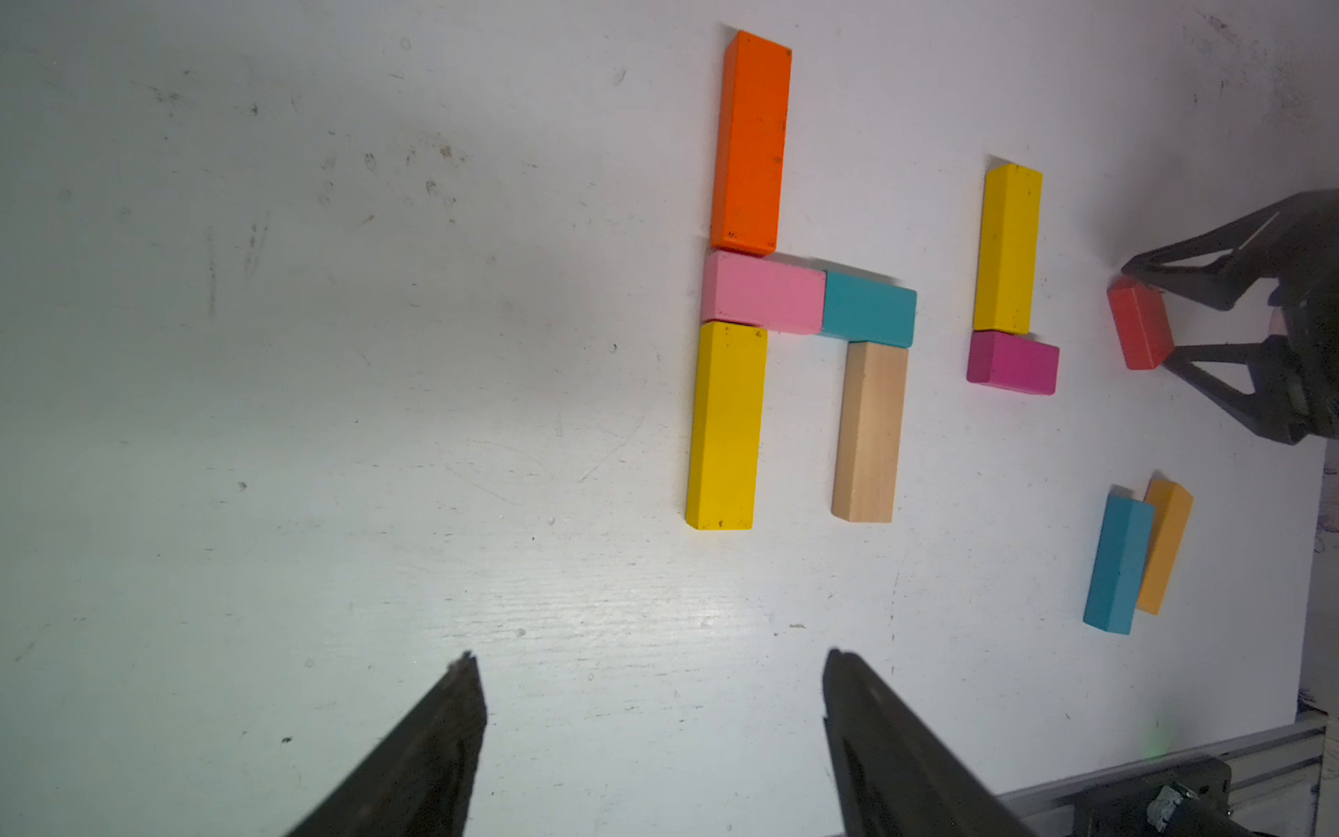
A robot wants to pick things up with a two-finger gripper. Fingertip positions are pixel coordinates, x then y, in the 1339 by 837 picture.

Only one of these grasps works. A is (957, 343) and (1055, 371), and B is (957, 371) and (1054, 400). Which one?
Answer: A

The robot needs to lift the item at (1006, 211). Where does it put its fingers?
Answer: [[952, 289], [1043, 302]]

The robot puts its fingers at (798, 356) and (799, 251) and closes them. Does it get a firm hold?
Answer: Yes

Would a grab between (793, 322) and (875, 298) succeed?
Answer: No

